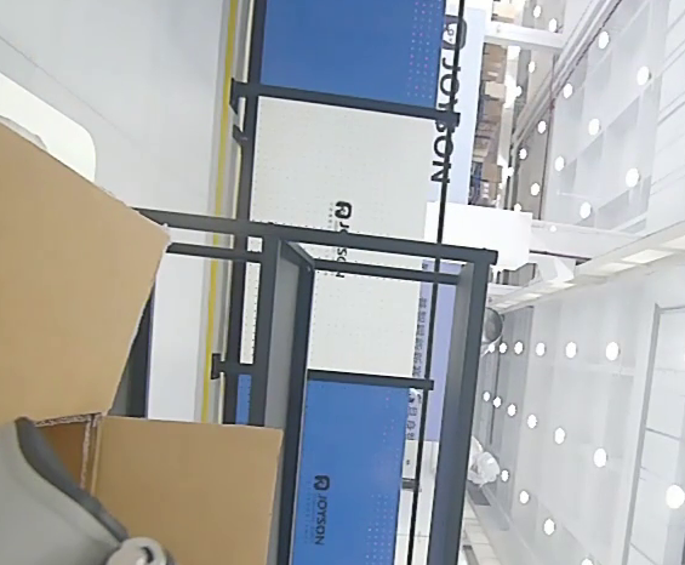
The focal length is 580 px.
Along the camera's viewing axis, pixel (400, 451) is three hundred seven centimetres out.
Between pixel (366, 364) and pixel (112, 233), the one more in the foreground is pixel (112, 233).
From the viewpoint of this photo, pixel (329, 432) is three hundred eight centimetres away.
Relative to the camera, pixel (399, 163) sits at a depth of three hundred twenty-three centimetres.
